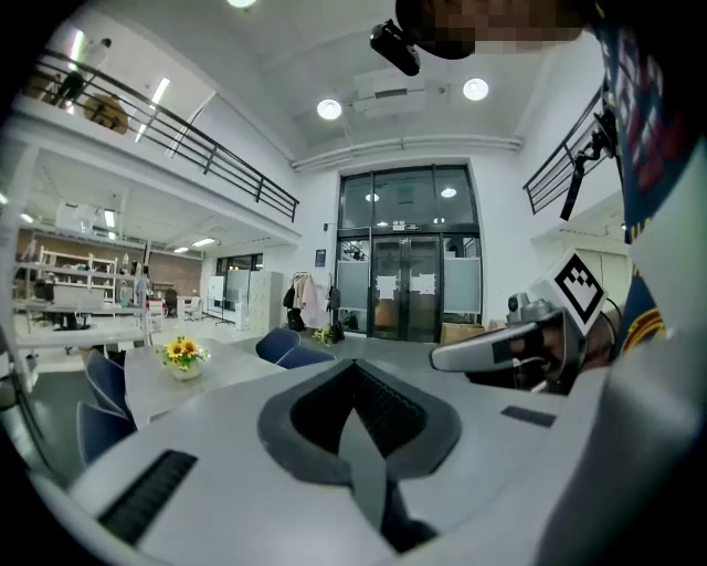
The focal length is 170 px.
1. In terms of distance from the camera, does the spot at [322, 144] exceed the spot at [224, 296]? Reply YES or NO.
NO.
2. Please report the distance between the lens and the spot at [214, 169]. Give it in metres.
2.24 metres.
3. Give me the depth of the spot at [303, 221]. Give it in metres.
4.57 metres.
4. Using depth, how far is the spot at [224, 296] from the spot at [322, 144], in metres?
6.26 metres.
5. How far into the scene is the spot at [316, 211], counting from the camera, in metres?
4.46 metres.
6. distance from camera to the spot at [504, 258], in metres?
2.84 metres.
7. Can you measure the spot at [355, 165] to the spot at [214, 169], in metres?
3.41 metres.
